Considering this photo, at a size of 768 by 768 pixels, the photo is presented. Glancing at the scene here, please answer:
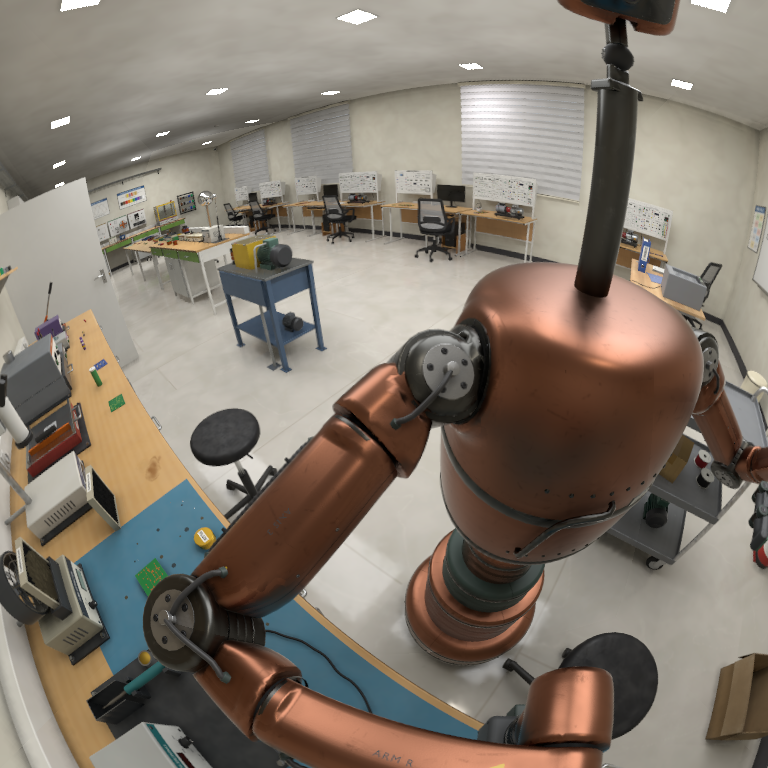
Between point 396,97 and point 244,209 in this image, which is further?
point 244,209

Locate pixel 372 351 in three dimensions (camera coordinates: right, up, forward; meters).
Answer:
(-0.097, 0.275, 2.903)

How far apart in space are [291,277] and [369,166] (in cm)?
503.5

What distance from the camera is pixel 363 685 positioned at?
41.5cm

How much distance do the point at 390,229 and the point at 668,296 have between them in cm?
503.5

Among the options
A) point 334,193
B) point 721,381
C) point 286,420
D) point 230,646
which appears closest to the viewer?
point 230,646

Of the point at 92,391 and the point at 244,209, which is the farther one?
the point at 244,209

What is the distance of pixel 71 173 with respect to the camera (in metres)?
4.325

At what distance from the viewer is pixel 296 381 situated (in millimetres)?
2600

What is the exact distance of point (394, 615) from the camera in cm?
121.1

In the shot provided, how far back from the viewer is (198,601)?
0.762 ft

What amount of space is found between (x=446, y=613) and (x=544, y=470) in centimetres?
76.4

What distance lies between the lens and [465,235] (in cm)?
532.7

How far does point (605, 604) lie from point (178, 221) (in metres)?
11.744

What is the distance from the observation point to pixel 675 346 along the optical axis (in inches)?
11.75

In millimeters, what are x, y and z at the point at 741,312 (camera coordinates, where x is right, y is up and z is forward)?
(4561, 912, 2602)

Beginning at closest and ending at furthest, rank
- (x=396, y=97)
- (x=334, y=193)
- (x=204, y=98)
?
(x=204, y=98) < (x=396, y=97) < (x=334, y=193)

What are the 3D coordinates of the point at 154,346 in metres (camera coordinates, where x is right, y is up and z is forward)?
(-2.615, 0.427, 3.299)

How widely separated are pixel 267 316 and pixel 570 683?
130.58 inches

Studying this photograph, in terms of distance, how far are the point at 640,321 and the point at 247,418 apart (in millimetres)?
1435

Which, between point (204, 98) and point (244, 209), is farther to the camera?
point (244, 209)

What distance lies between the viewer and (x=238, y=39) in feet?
5.879

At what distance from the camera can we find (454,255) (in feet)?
17.199
